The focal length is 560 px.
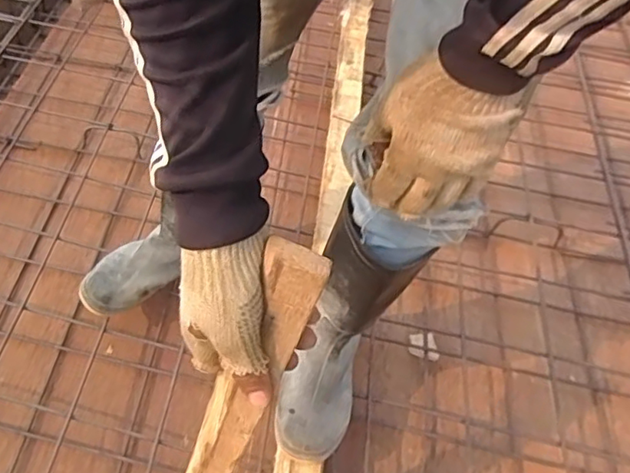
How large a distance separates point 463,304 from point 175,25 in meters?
0.977

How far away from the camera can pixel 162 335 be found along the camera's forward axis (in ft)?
3.226

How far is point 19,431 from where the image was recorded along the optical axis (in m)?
0.824

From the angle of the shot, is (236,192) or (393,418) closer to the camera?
(236,192)

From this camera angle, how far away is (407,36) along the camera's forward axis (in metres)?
0.509

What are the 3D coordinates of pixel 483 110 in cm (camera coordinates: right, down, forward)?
(12.0, -9.5, 46.5)

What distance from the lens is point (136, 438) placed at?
2.852 ft

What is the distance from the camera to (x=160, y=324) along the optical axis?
3.259 feet

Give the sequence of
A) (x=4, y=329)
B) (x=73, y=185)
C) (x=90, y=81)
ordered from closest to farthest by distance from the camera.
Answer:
(x=4, y=329) < (x=73, y=185) < (x=90, y=81)

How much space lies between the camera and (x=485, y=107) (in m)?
0.465

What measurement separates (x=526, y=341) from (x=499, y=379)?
100 millimetres

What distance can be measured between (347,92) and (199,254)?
1070 millimetres

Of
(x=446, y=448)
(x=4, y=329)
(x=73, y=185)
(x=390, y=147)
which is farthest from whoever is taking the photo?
(x=73, y=185)

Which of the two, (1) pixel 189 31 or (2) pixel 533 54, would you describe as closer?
(1) pixel 189 31

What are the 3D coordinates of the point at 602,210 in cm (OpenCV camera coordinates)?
(61.3, -5.8, 144.0)

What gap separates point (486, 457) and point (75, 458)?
674mm

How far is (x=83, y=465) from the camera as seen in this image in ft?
2.743

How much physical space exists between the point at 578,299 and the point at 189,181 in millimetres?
1101

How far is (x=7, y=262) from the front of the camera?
0.990 metres

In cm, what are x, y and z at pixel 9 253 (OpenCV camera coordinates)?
(-59.7, 3.5, 100.4)

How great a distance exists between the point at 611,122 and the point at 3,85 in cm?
158.7

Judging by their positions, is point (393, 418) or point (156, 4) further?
point (393, 418)

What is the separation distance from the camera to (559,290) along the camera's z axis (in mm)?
1286
